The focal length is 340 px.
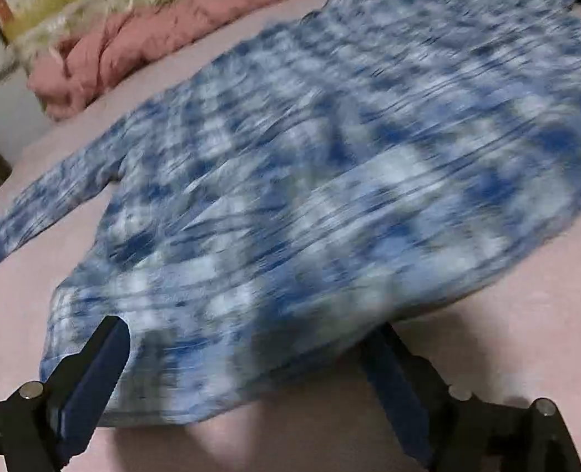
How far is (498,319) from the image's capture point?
0.329 ft

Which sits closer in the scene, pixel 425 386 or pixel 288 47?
pixel 425 386

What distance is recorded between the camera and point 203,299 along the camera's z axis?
0.129 m

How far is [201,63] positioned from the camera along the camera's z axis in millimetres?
555

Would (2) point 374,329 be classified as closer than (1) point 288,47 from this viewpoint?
Yes

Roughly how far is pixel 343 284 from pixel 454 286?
0.040m

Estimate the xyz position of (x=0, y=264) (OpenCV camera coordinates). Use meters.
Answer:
(-0.344, 0.037, 0.297)

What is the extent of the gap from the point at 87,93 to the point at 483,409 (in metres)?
1.004

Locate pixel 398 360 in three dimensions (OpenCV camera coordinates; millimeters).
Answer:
(31, 34, 86)

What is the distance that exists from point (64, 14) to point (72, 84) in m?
0.421

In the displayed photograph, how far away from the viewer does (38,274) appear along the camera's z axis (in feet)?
0.803

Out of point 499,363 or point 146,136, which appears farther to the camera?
point 146,136

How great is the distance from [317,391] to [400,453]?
0.038m

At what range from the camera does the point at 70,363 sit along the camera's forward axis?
74mm

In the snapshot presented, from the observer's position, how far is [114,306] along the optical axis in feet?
0.453

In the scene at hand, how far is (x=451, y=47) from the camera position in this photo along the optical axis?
0.913 ft

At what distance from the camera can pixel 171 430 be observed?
0.371 feet

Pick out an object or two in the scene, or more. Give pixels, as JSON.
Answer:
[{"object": "pink bed", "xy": [520, 358]}]
